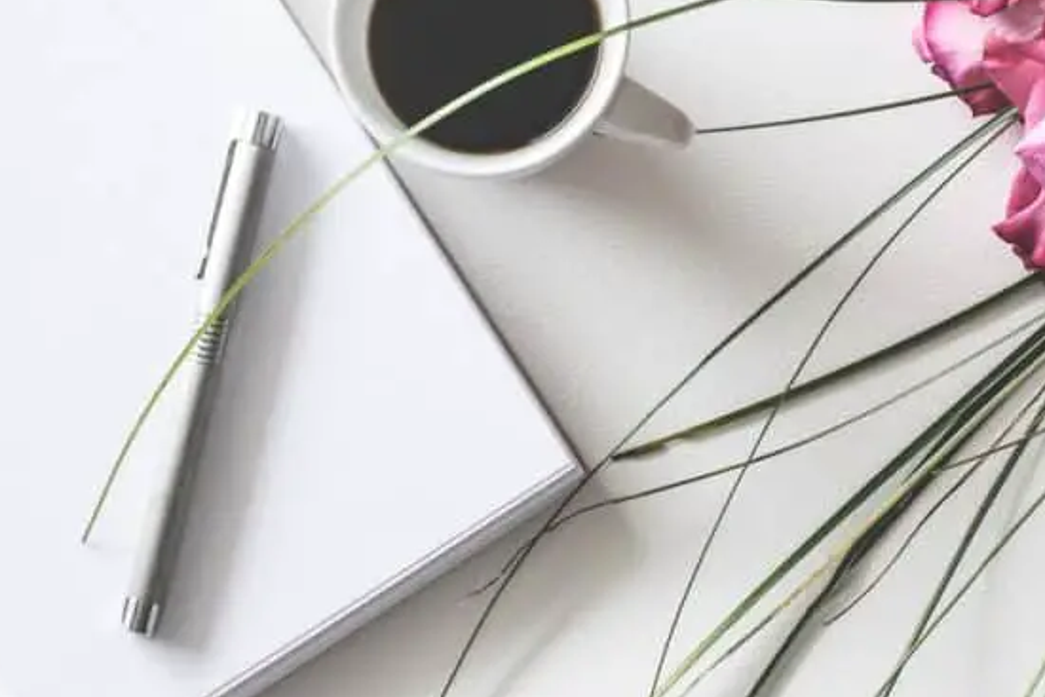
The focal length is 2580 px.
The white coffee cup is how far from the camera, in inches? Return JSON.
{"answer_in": 25.1}
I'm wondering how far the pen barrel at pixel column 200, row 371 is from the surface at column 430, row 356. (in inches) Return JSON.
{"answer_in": 2.4}
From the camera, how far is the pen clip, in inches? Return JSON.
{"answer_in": 26.8}
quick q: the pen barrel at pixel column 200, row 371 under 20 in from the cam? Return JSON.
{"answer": false}
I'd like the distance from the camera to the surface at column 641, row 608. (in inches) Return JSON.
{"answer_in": 27.5}
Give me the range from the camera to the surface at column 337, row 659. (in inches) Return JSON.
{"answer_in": 27.7}
